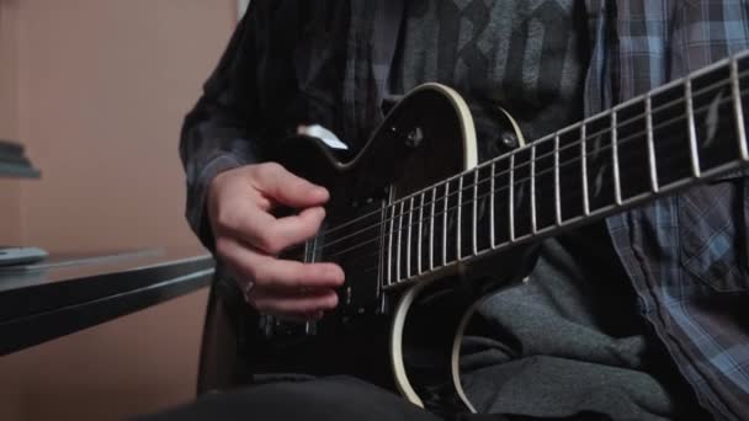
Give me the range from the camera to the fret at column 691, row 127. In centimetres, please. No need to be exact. 50
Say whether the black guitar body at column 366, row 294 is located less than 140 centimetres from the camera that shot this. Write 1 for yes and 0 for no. 1
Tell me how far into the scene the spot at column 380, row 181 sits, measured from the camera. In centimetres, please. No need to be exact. 74
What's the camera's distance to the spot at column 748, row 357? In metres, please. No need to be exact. 0.61
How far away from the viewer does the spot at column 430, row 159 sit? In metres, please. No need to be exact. 0.69
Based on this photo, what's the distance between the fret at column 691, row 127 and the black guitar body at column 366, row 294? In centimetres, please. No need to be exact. 28
